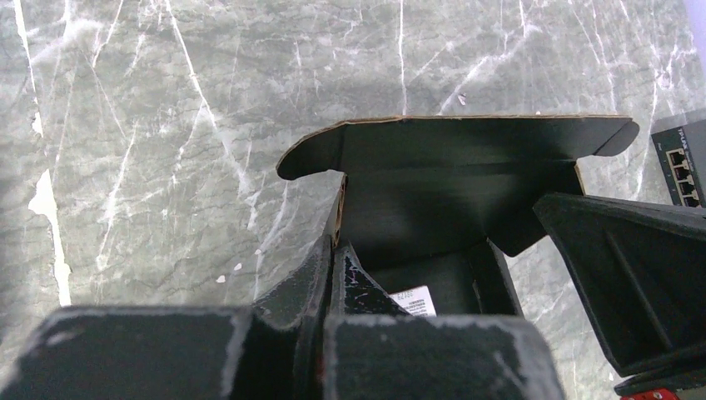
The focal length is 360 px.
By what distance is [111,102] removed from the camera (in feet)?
0.62

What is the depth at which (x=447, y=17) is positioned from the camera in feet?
0.91

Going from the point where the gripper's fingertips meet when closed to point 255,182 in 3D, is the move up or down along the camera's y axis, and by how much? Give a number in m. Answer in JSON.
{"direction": "up", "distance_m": 0.029}

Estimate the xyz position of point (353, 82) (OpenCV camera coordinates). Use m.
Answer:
(0.001, -0.080, 0.240)

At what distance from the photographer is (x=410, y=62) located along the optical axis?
25.9 cm

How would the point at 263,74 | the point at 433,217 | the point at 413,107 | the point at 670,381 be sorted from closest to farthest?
the point at 670,381
the point at 433,217
the point at 263,74
the point at 413,107

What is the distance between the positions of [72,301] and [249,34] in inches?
6.82

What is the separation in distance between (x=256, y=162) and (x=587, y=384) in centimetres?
29.7

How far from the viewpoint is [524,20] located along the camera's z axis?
30.7cm

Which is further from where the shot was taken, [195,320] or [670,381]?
[670,381]

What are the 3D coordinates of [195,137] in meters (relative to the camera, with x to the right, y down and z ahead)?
(-0.088, -0.036, 0.200)

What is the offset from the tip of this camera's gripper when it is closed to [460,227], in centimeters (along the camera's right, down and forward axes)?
(6.7, -0.3, 5.1)

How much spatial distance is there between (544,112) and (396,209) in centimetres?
21.6

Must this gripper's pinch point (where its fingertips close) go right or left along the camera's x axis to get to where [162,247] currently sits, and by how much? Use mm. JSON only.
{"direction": "left", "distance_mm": 93}

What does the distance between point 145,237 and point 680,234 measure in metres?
0.23

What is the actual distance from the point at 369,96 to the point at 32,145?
187mm

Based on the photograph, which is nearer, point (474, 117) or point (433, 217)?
point (474, 117)

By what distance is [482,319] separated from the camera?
0.03m

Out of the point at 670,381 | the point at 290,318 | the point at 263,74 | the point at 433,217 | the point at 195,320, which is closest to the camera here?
the point at 195,320

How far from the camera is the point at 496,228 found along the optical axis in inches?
8.18

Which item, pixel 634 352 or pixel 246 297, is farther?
pixel 246 297

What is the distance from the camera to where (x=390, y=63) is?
0.25 meters

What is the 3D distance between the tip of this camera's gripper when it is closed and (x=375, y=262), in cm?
6.6

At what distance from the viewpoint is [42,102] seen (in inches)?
6.98

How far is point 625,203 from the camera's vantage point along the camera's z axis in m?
0.15

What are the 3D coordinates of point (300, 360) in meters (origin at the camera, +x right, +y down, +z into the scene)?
(-0.007, 0.022, 0.050)

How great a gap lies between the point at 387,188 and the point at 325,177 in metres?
0.09
